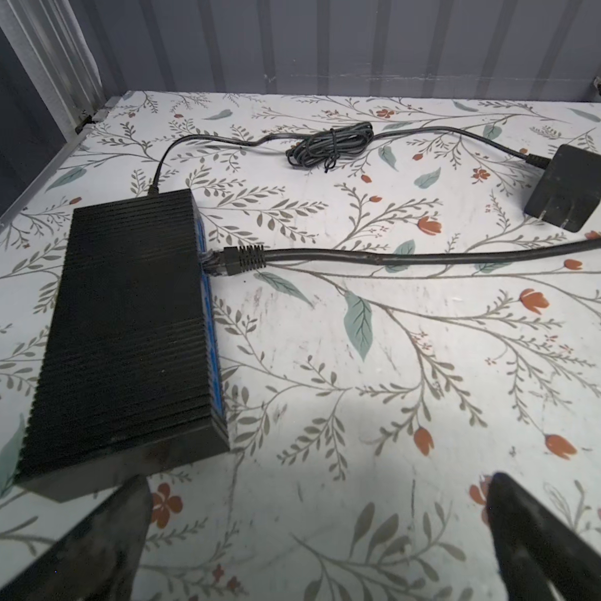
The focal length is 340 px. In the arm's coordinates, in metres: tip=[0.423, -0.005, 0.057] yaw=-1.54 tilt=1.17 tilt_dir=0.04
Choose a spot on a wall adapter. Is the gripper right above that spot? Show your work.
Wall adapter: pixel (566, 195)
Where the gripper would land: (319, 524)
Error right in the picture ~ 0.155 m
Error up in the picture ~ 0.155 m
Picture right, in the arm's axes = (cos(yaw), sin(yaw)) = (cos(-1.54), sin(-1.54)) = (0.031, -1.000)
Picture up, in the arm's axes = (-sin(yaw), cos(yaw)) = (1.000, 0.031)
Move = error right * picture right + error up * picture up = 0.155 * (0.031, -1.000) + 0.155 * (1.000, 0.031) = (0.160, -0.150) m
Target = tip + move = (0.423, -0.005) + (0.160, -0.150) = (0.583, -0.155) m
Distance to move = sqrt(0.160**2 + (-0.150)**2) = 0.219 m
Lined up (within 0.02 m)? 0.219 >= 0.02, so no
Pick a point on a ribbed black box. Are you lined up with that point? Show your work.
Ribbed black box: pixel (125, 409)
Where the gripper would land: (319, 524)
Error right in the picture ~ -0.070 m
Error up in the picture ~ 0.031 m
Picture right, in the arm's axes = (cos(yaw), sin(yaw)) = (cos(-1.54), sin(-1.54)) = (0.031, -1.000)
Picture up, in the arm's axes = (-sin(yaw), cos(yaw)) = (1.000, 0.031)
Move = error right * picture right + error up * picture up = -0.070 * (0.031, -1.000) + 0.031 * (1.000, 0.031) = (0.029, 0.071) m
Target = tip + move = (0.423, -0.005) + (0.029, 0.071) = (0.452, 0.066) m
Distance to move = sqrt(0.029**2 + 0.071**2) = 0.077 m
Lined up (within 0.02 m)? 0.077 >= 0.02, so no
